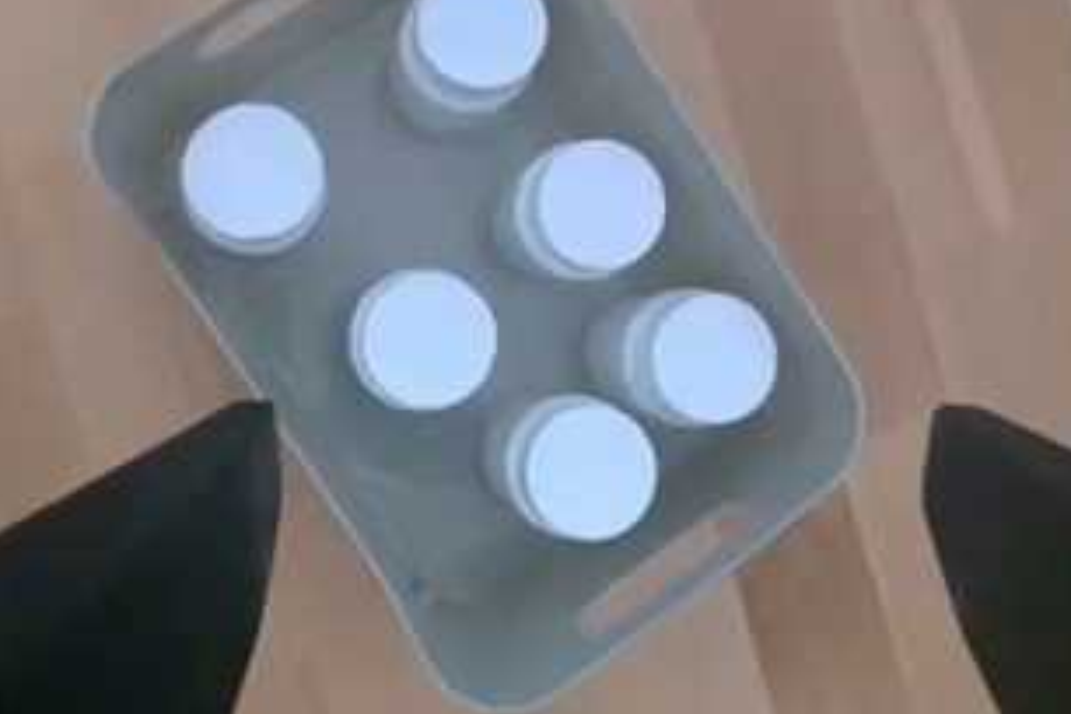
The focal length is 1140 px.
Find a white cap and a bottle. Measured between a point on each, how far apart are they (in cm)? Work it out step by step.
White cap: pixel (421, 327), depth ≈ 30.1 cm
Bottle: pixel (572, 463), depth ≈ 30.3 cm
Difference in the image plane ≈ 5.4 cm
Depth difference = 30.3 - 30.1 = 0.2 cm
Total distance = √(difference in the image plane² + depth difference²) = √(5.4² + 0.2²) = 5.4 cm
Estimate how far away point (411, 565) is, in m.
0.366
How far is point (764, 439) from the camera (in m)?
0.328
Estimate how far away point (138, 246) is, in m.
0.359
